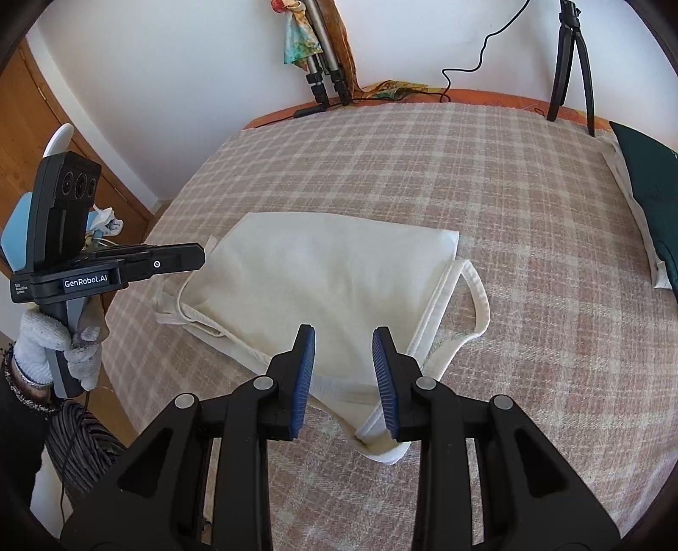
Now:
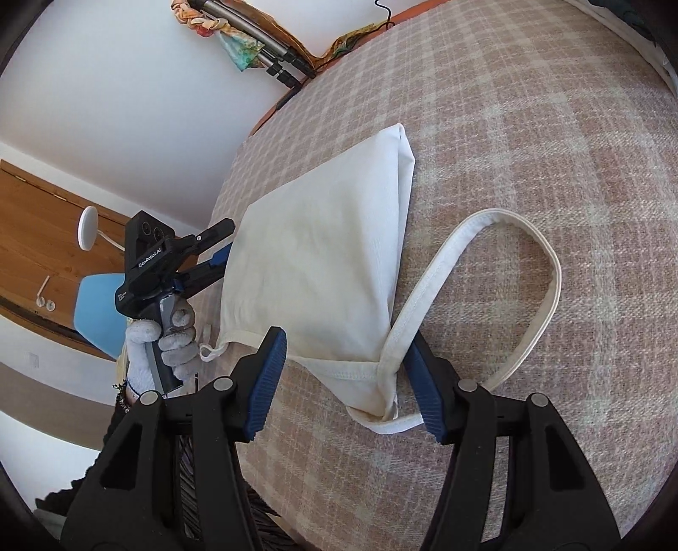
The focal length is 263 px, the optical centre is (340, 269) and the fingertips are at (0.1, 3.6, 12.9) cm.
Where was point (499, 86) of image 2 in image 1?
[534, 229]
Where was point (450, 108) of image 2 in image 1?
[490, 228]
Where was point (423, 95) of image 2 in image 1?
[469, 201]
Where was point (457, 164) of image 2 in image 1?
[486, 286]
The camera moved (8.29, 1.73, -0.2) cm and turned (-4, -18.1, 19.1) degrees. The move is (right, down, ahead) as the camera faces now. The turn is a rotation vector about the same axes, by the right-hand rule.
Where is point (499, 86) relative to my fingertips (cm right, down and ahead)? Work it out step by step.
Match in image 1: (534, 229)
Lens distortion: noticeable, but triangulation still works here
With the camera's turn undone = (534, 229) rotated by (4, 18.1, -19.1) degrees = (673, 88)
Parallax in x = 673 - 499 = 174 px
Pixels from centre = 673 - 340 = 333 px
Depth = (focal length × move right - pixels from centre × move ahead) / parallax = (263 × 8.29 - 333 × (-0.2)) / 174 = (2180.27 - (-66.6)) / 174 = 2246.87 / 174 = 12.9 cm
Right of the camera ≈ 11.6 cm
Down from the camera ≈ -13.4 cm
From the fingertips = (right, down, depth) - fingertips = (11.6, -13.4, 12.9) - (0.1, 3.6, 12.9) = (11.5, -17.0, 0.0) cm
Between the fingers? no
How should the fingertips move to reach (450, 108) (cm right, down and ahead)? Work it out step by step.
Match in image 1: (490, 228)
Lens distortion: noticeable, but triangulation still works here
With the camera's turn undone = (490, 228) rotated by (4, 18.1, -19.1) degrees = (598, 117)
Parallax in x = 598 - 450 = 148 px
Pixels from centre = 598 - 340 = 258 px
Depth = (focal length × move right - pixels from centre × move ahead) / parallax = (263 × 8.29 - 258 × (-0.2)) / 148 = (2180.27 - (-51.6)) / 148 = 2231.87 / 148 = 15.1 cm
Right of the camera ≈ 7.9 cm
Down from the camera ≈ -11.6 cm
From the fingertips = (right, down, depth) - fingertips = (7.9, -11.6, 15.1) - (0.1, 3.6, 12.9) = (7.8, -15.2, 2.2) cm
Between the fingers? no
